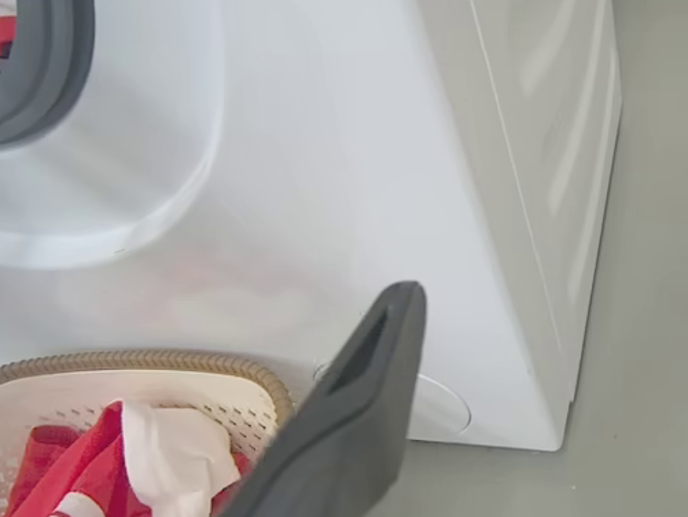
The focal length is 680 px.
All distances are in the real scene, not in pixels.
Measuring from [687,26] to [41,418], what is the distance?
754 millimetres

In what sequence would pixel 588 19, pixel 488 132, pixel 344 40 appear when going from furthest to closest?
pixel 588 19
pixel 488 132
pixel 344 40

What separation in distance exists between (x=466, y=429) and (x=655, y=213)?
0.876ft

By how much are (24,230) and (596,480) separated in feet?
1.28

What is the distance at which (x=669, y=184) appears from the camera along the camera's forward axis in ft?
1.90

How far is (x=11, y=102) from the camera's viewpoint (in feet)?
1.22

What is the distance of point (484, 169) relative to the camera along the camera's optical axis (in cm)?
28.3

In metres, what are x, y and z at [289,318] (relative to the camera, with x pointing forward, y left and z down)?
(0.416, 0.029, 0.034)

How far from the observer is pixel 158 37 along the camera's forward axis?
0.991 ft

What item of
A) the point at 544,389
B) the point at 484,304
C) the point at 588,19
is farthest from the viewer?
the point at 588,19

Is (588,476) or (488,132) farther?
(588,476)

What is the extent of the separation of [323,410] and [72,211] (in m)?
0.38

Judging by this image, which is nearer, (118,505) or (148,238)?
(148,238)

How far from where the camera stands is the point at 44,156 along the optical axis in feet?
1.33

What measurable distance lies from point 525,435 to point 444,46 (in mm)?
283

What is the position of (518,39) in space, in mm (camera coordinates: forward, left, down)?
(313, -82, -105)

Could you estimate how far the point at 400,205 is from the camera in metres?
0.30

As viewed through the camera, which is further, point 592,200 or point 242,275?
point 592,200

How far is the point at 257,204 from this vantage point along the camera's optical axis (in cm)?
33.8

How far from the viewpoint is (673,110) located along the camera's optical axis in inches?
25.41

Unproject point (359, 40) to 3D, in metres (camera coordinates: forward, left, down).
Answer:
(0.239, -0.005, -0.076)

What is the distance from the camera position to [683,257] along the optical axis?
1.711ft

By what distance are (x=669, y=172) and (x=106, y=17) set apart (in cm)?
49.0
